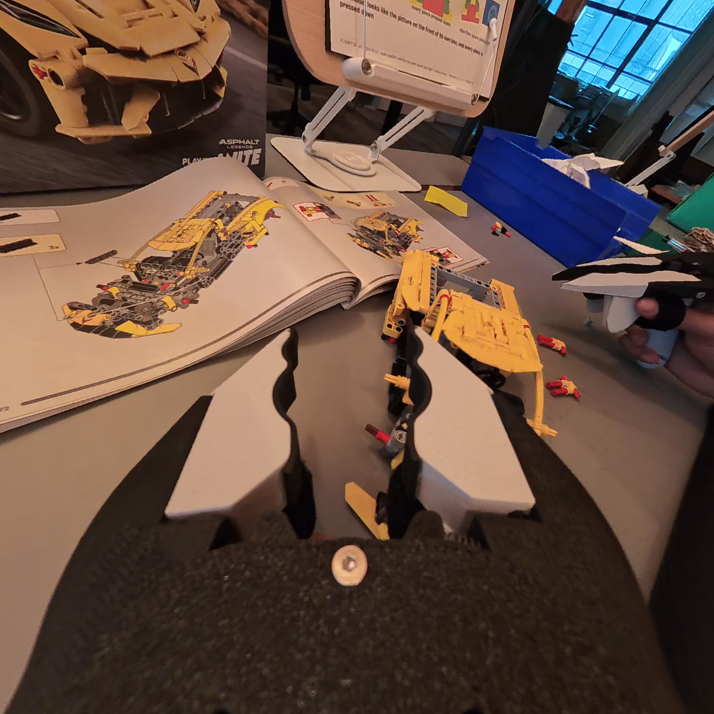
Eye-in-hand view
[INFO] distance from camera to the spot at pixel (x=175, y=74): 25.9 cm
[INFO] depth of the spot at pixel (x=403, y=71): 34.8 cm
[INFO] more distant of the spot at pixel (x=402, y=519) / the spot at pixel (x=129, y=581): the spot at pixel (x=402, y=519)
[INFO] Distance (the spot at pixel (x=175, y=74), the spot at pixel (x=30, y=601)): 36.9 cm
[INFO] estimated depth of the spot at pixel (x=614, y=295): 28.3 cm
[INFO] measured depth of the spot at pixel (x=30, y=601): 11.4 cm
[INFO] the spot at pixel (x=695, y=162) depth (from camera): 374.9 cm
